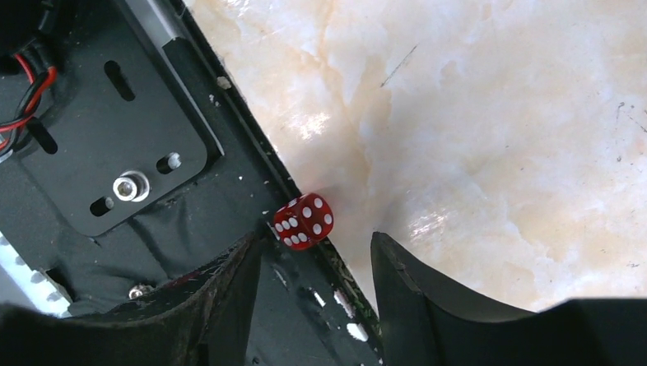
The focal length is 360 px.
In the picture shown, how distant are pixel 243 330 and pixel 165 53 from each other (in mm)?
108

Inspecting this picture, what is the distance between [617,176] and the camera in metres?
0.142

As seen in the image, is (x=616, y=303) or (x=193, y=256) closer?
(x=616, y=303)

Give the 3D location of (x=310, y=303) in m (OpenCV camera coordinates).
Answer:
(-0.006, 0.055, 0.161)

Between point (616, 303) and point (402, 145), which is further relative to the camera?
point (402, 145)

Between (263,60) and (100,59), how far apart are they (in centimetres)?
6.1

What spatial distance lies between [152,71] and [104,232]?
7.1 centimetres

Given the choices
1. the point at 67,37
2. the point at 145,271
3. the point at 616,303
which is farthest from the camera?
the point at 145,271

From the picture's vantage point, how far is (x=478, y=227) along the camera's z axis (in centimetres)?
15.0

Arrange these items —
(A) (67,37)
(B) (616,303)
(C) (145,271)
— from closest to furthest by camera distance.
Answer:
(B) (616,303) < (A) (67,37) < (C) (145,271)

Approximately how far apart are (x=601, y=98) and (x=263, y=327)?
171mm

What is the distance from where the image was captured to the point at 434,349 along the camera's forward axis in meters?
0.066

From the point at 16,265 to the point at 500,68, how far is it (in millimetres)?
226

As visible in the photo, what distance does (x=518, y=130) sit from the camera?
0.141 m

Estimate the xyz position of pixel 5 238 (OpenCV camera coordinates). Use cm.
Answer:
(-14.1, 2.4, 15.7)

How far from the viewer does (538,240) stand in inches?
5.90

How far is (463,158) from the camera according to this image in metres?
0.144

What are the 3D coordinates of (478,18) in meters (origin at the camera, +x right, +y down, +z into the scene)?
(0.058, -0.062, 0.133)

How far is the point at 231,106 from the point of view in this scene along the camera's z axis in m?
0.147

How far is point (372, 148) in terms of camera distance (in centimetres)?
14.6

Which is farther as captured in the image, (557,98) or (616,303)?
(557,98)

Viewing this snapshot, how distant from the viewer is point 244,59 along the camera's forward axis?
0.465ft

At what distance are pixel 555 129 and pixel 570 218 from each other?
0.127 ft
